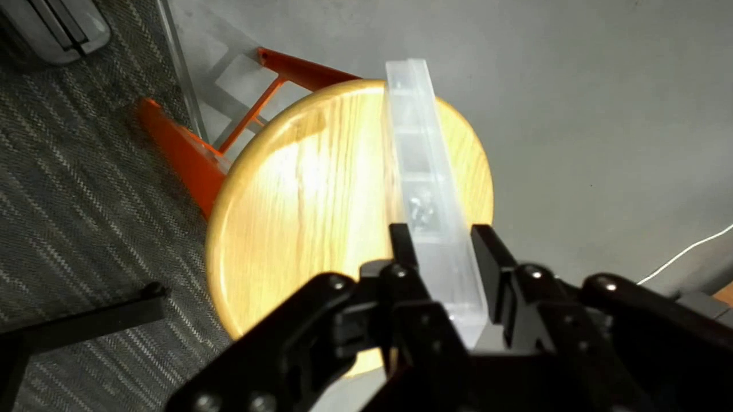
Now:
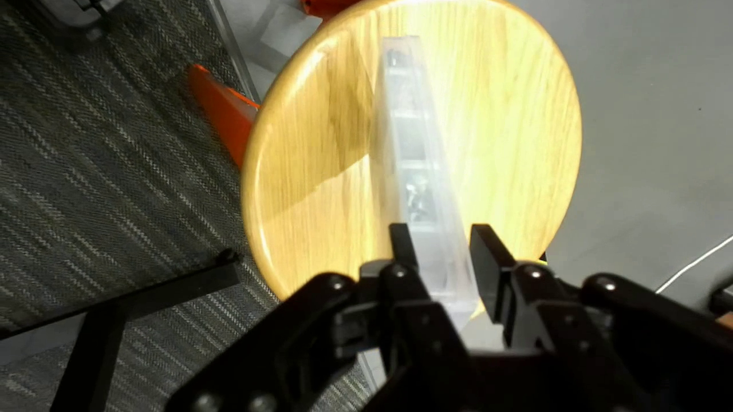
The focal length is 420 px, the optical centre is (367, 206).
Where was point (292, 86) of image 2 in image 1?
[266, 147]
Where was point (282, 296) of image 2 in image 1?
[231, 327]
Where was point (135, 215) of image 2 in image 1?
[58, 241]
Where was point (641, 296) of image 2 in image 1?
on the gripper
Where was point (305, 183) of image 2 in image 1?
[267, 229]
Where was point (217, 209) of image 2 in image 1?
[149, 240]
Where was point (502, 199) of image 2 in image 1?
hidden
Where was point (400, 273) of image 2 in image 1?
on the gripper
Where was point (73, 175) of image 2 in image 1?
out of view
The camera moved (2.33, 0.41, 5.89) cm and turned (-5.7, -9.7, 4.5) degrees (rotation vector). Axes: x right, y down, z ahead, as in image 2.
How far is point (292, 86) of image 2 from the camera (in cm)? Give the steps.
Same point in image 1: (266, 147)
Lens distortion: small
Corrected for the turn = (266, 147) rotated by (5.7, 9.7, -4.5) degrees = (332, 111)
Disparity in x = 332 - 292 = 40 px
Pixels from centre = 332 - 367 = -35 px
Depth = (focal length * move right - pixels from centre * move ahead) / disparity = (420 * 2.33 - (-35) * 5.89) / 40 = (978.6 - (-206.15)) / 40 = 1184.75 / 40 = 29.6 cm
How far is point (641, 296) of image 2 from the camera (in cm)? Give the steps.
Same point in image 1: it moves with the camera, so can't triangulate
Estimated depth ~ 11.5 cm
